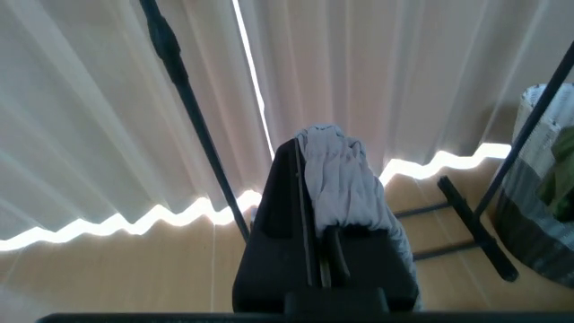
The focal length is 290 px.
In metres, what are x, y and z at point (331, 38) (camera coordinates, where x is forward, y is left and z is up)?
(0.761, -0.118, 0.309)

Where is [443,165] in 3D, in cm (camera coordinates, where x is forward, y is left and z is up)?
(119.1, -63.9, -3.0)

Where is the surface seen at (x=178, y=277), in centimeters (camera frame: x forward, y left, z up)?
(104.4, 37.9, -42.6)

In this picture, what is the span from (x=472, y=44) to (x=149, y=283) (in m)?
1.28

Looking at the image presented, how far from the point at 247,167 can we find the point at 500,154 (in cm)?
100.4

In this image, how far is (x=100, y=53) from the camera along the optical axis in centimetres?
70.1

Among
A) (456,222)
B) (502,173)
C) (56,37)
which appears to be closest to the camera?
(56,37)

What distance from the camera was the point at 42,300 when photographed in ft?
3.47

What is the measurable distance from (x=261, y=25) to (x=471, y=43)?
58.6 centimetres

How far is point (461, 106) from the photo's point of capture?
1008 millimetres

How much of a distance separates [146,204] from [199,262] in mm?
336

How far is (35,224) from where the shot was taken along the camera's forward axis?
116.8 cm

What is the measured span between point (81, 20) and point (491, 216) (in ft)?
4.29

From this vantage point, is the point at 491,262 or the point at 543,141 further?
the point at 491,262

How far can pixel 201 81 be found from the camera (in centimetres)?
82.4

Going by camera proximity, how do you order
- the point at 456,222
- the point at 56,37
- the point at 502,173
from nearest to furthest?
the point at 56,37 < the point at 502,173 < the point at 456,222

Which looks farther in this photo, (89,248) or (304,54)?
(89,248)

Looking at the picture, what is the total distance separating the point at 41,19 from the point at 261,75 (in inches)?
19.41

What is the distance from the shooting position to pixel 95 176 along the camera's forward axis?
3.309ft

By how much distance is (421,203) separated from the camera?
1.11 meters

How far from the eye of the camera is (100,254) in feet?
3.78

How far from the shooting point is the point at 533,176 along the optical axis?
2.491 ft
